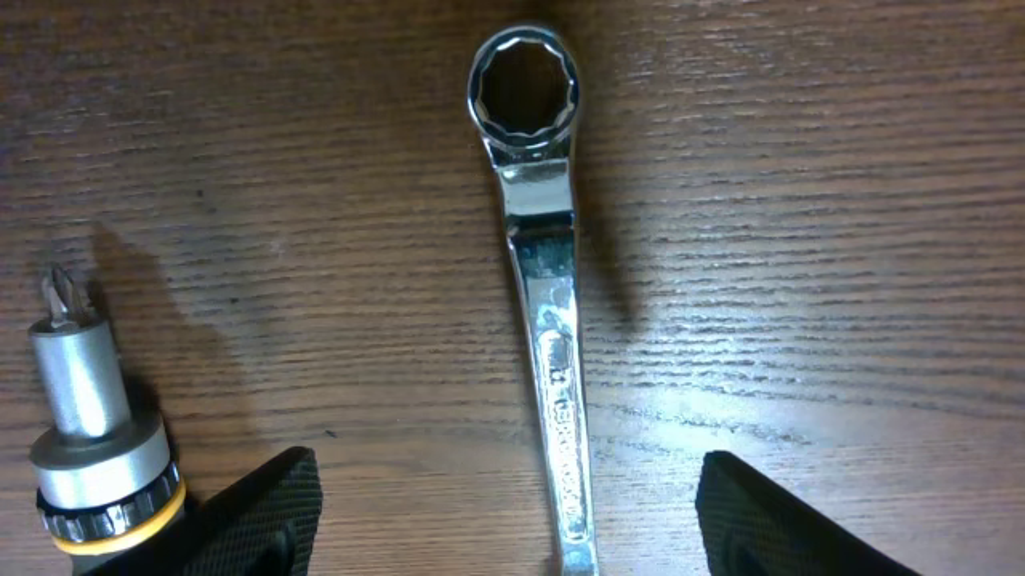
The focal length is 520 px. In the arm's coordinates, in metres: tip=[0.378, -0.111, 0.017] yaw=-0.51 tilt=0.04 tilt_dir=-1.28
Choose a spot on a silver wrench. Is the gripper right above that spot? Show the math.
Silver wrench: at (524, 82)
Where the gripper would land: (504, 388)
Gap right in the image ≈ 0.003 m
Gap up in the image ≈ 0.066 m
Image right, in the arm's axes = (cos(yaw), sin(yaw)) = (cos(-0.51), sin(-0.51)) = (0.873, -0.488)
Image up, in the arm's axes = (-sin(yaw), cos(yaw)) = (0.488, 0.873)
Move = gap right * image right + gap up * image up = 0.003 * (0.873, -0.488) + 0.066 * (0.488, 0.873) = (0.035, 0.056) m
New position = tip + move = (0.378, -0.111) + (0.035, 0.056) = (0.413, -0.055) m
Length of the move = sqrt(0.035^2 + 0.056^2) = 0.066 m
Lined up (within 0.02 m)? 0.066 >= 0.02, so no
